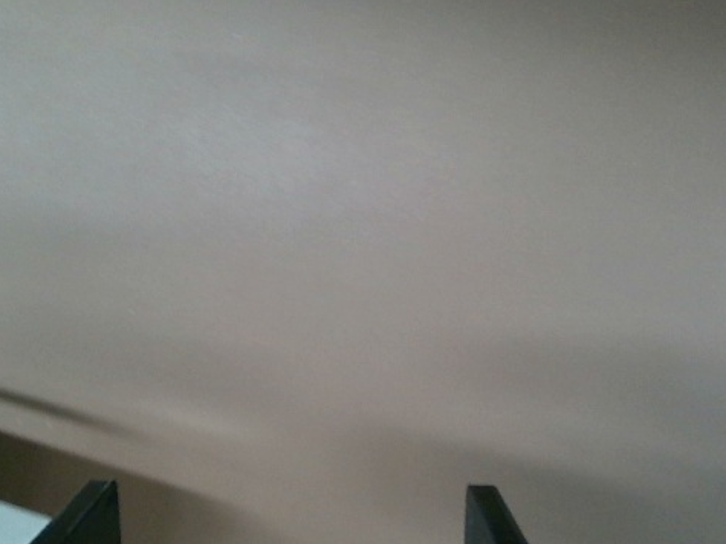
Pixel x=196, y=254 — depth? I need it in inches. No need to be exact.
Approx. 15 inches.

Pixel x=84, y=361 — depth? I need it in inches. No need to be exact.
Approx. 15 inches.

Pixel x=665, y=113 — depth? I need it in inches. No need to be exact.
Approx. 13 inches.

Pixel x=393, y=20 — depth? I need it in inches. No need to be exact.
Approx. 13 inches.

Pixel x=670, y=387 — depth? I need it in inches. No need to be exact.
Approx. 13 inches.

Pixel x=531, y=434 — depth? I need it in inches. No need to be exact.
Approx. 13 inches.

